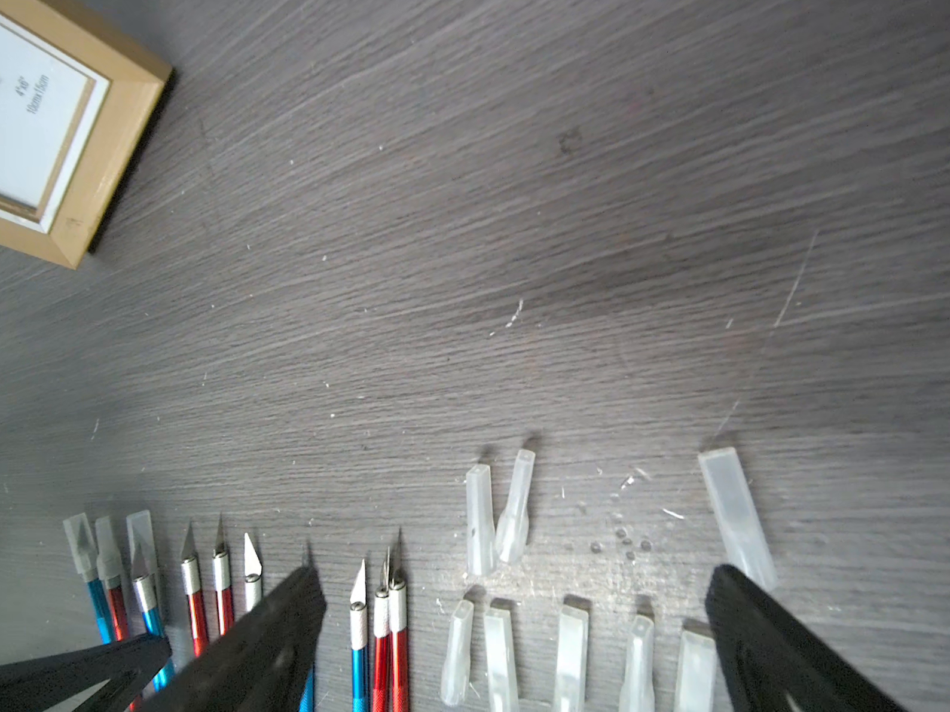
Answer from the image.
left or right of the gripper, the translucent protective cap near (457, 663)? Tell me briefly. Hmm, left.
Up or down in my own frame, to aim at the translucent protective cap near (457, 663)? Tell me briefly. In the picture, down.
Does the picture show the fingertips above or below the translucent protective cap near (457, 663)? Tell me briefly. In the picture, the fingertips are above the translucent protective cap near (457, 663).
